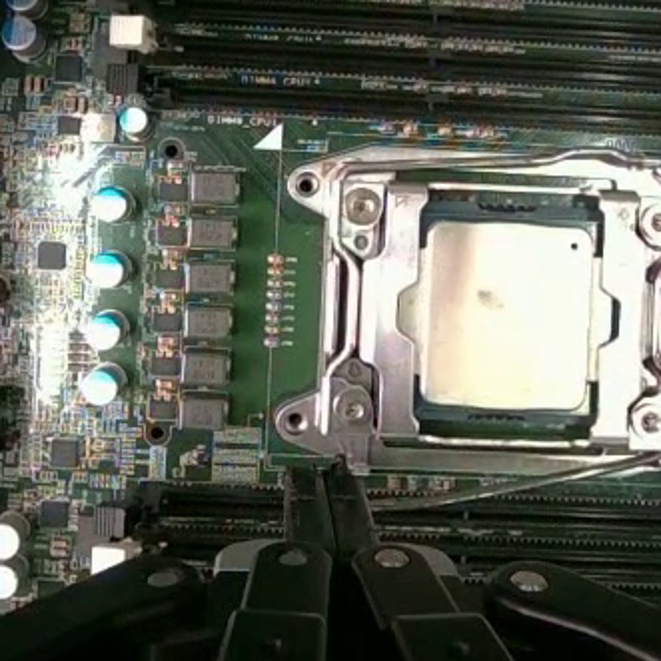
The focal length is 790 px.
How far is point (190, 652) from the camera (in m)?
0.101
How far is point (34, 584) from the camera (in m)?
0.185
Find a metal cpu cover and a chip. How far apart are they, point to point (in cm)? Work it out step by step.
Metal cpu cover: at (504, 286), depth ~ 18.0 cm
Chip: at (50, 254), depth ~ 18.5 cm
Difference across the image ~ 10.5 cm
Depth difference = 18.5 - 18.0 = 0.5 cm
Straight-line distance = sqrt(difference across the image**2 + depth difference**2) = sqrt(10.5**2 + 0.5**2) = 10.5 cm
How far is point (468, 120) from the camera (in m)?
0.187
